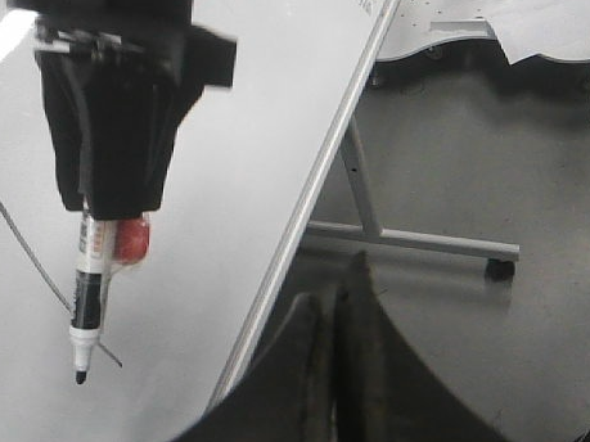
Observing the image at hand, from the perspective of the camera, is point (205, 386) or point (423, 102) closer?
point (205, 386)

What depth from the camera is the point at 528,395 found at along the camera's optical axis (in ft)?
3.762

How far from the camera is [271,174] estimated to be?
542mm

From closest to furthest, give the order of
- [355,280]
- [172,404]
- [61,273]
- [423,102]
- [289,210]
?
[355,280] < [61,273] < [172,404] < [289,210] < [423,102]

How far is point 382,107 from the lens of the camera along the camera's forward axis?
1.756 m

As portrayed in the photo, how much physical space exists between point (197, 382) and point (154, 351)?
0.039m

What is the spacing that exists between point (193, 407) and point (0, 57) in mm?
264

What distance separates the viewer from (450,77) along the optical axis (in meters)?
1.766

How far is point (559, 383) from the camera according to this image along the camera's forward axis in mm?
1145

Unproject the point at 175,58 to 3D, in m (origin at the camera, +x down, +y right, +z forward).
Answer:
(-0.064, -0.047, 0.249)

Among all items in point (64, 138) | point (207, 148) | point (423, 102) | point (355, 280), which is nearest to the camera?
point (355, 280)

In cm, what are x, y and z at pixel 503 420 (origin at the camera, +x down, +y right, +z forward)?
(35.8, 37.4, 113.1)

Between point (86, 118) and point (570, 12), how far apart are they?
1738 millimetres

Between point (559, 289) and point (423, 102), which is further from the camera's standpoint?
point (423, 102)

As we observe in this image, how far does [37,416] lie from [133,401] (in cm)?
5.8

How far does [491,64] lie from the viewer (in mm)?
1758

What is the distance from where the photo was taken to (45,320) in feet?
1.313

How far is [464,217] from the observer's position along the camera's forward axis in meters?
1.439

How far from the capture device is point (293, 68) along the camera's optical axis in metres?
0.590

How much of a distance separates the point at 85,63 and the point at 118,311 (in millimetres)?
230

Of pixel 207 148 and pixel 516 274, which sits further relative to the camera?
pixel 516 274

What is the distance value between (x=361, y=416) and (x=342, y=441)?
0.065ft

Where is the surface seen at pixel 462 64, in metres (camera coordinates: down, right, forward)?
(-0.454, 0.485, 1.791)
